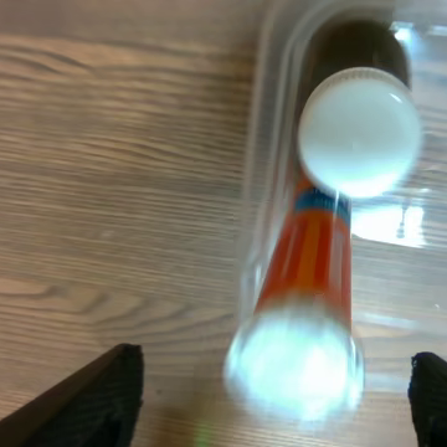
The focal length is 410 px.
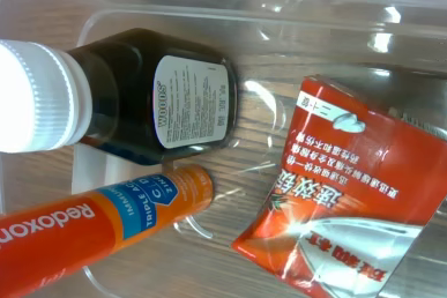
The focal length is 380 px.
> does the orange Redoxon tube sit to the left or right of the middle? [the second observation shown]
Left
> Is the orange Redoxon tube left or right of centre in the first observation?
Right
